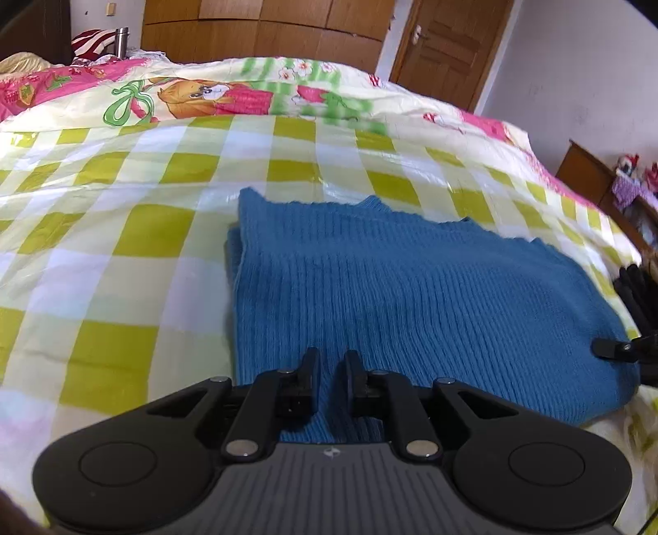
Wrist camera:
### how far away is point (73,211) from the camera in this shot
7.8 inches

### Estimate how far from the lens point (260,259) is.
6.6 inches

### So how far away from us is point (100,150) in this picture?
10.6 inches

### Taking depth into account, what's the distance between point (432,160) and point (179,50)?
81.7 inches

